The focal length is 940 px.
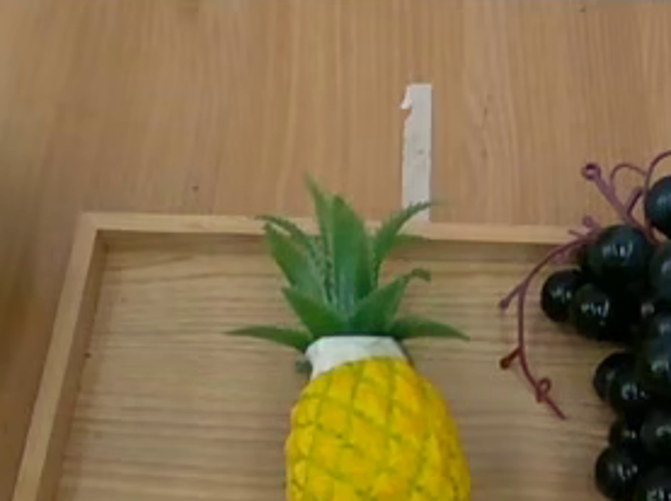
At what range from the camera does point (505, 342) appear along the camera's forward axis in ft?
1.155

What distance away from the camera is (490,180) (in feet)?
1.327

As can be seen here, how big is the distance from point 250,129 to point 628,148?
0.166 m

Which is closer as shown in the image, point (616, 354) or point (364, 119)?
point (616, 354)

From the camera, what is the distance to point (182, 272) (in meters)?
0.382

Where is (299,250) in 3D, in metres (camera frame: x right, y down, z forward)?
(-0.012, 0.001, 0.320)

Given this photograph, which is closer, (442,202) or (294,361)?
(294,361)

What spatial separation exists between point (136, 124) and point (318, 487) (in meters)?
0.221

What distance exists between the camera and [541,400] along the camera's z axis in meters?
0.337

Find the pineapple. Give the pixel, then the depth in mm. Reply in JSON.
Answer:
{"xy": [364, 458], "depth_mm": 273}

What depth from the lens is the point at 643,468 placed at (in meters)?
0.288

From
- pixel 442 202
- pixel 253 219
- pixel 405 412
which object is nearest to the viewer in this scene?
pixel 405 412

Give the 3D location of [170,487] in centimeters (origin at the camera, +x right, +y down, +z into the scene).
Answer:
(-5.8, 8.5, 33.4)

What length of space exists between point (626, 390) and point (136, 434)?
0.576ft

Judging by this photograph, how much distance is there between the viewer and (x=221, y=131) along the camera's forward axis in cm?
43.1

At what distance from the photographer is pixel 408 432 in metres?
0.277

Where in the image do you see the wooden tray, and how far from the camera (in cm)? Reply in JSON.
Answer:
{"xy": [165, 482], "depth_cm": 33.5}

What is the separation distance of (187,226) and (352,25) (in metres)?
0.144

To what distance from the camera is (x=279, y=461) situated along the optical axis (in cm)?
33.5
